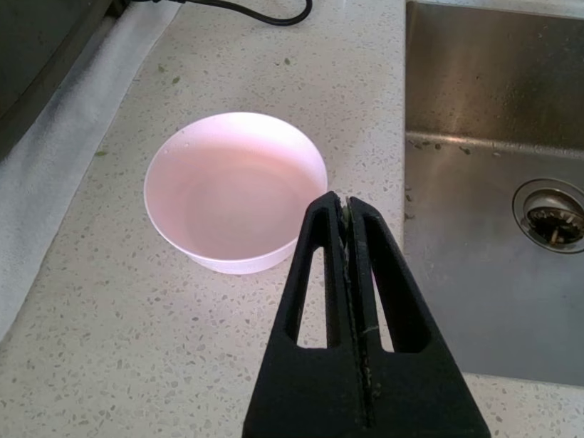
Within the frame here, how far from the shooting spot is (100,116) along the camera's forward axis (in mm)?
390

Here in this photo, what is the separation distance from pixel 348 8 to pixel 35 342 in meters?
0.41

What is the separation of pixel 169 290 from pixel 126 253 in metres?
0.04

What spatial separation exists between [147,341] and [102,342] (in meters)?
0.03

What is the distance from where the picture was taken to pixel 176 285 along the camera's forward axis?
1.036 feet

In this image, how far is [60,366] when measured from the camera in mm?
287

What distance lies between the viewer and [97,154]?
37.3cm

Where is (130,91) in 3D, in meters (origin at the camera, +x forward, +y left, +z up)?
(0.409, 0.141, 0.111)

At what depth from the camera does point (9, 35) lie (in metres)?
0.29

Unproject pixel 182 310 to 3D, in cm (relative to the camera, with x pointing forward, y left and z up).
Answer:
(30.6, 7.2, -6.1)

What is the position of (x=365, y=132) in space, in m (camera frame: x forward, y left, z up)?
(0.391, -0.062, 0.072)

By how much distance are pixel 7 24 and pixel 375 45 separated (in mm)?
303

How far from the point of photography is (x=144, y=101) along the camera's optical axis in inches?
15.88

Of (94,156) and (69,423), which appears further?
(94,156)

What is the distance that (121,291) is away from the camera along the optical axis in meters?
0.31

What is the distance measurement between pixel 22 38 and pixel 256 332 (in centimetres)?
24.5

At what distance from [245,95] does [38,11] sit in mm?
162

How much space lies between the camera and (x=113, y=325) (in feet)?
0.99

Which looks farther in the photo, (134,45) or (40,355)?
(134,45)

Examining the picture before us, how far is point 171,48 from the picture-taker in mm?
437

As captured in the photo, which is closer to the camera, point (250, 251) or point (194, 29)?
point (250, 251)
